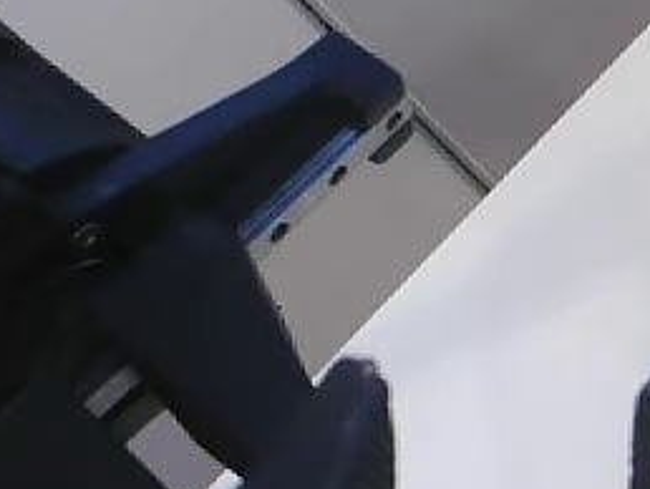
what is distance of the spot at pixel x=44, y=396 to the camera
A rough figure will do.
The spot at pixel x=44, y=396 has a depth from the camera of 21 cm.
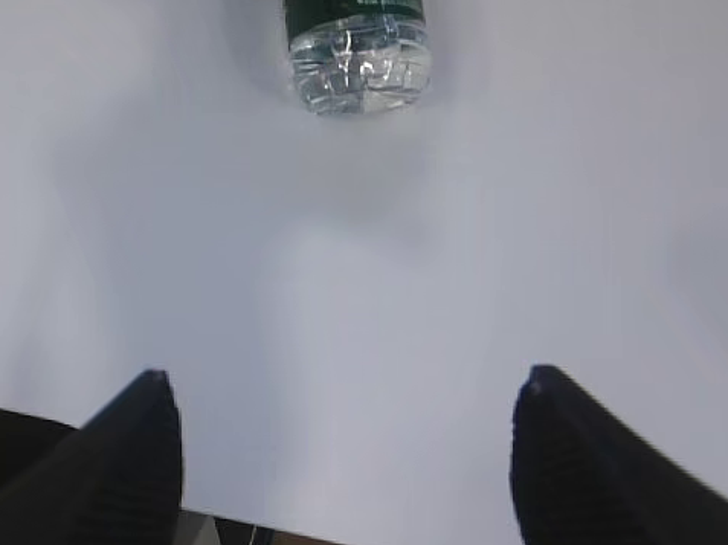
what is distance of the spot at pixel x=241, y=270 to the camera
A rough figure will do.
The spot at pixel x=241, y=270 has a depth from the camera of 34 cm.
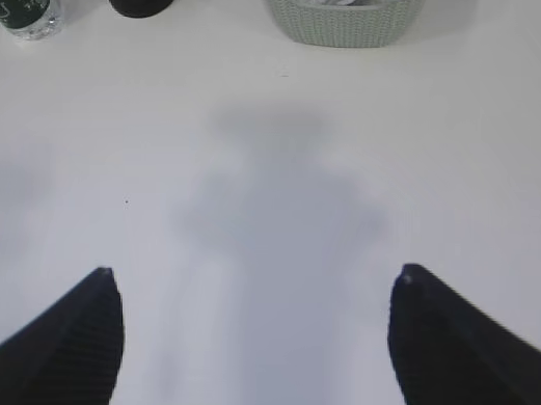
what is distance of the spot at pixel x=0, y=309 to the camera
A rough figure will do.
The spot at pixel x=0, y=309 has a depth from the camera of 46 cm.
